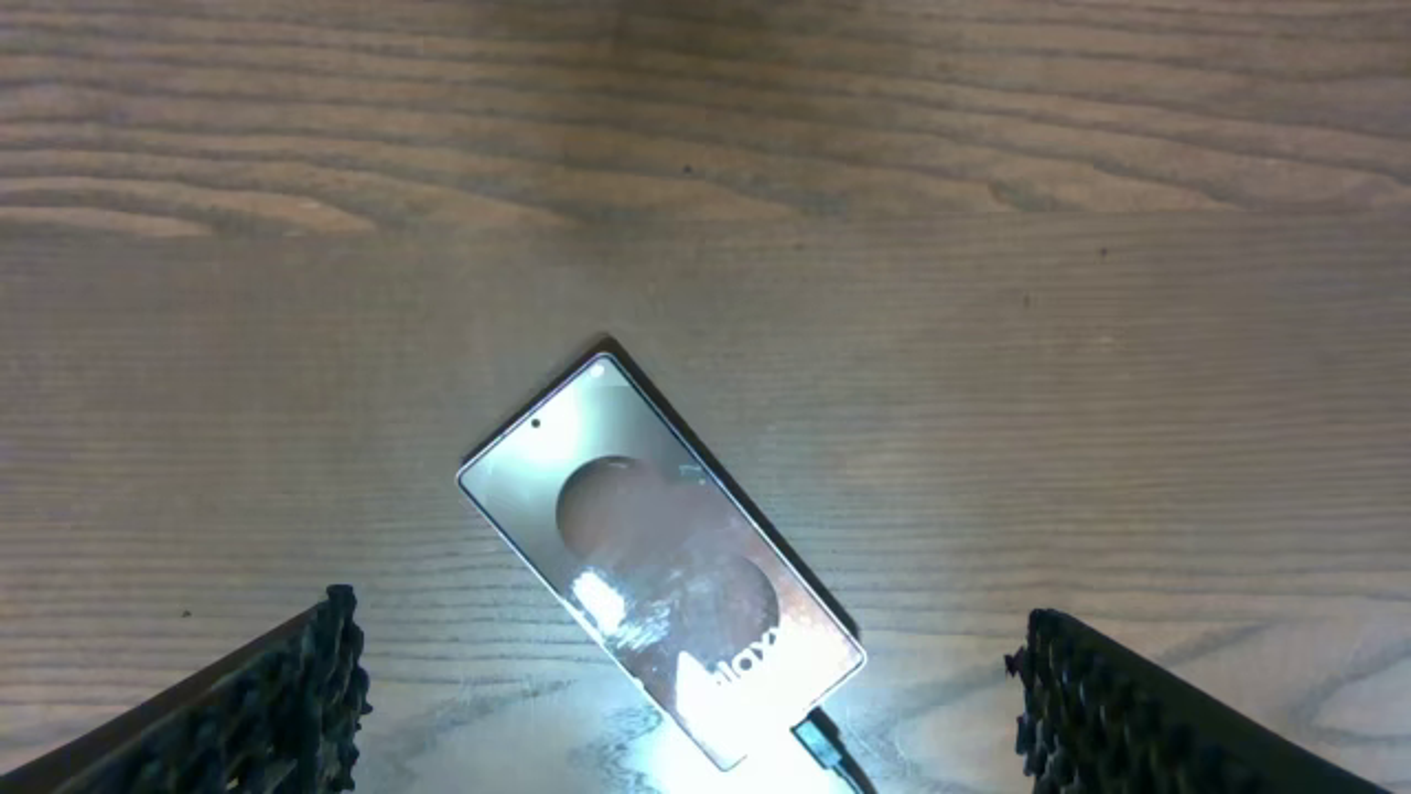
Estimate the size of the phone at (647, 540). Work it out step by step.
Real span ≈ 16.3 cm
Endpoints: (529, 405), (803, 718)
Span in pixels = sqrt((803 - 529)^2 + (718 - 405)^2) = 416 px
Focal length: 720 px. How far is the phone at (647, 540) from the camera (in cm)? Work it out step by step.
Depth = focal length * real span / span in pixels = 720 * 16.3 / 416 = 28.2 cm
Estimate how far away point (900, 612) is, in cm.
29.6
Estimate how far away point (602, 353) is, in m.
0.269
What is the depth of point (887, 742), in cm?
30.0
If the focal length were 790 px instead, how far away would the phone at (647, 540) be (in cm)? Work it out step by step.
Depth = focal length * real span / span in pixels = 790 * 16.3 / 416 = 31.0 cm
